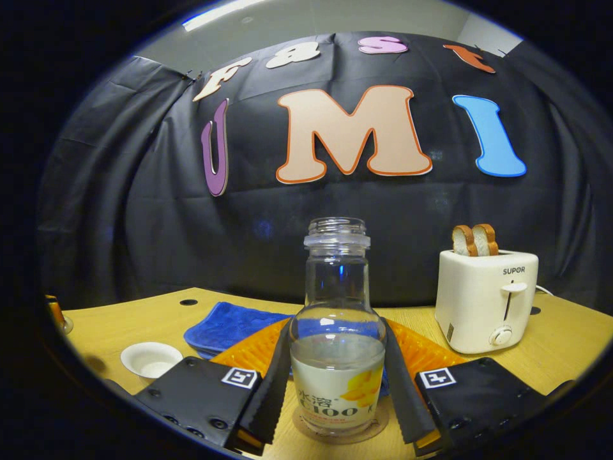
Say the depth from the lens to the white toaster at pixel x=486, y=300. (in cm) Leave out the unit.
16.4

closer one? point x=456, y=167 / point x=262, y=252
point x=456, y=167

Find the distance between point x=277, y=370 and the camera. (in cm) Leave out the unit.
7.8

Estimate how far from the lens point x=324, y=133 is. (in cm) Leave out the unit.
45.6

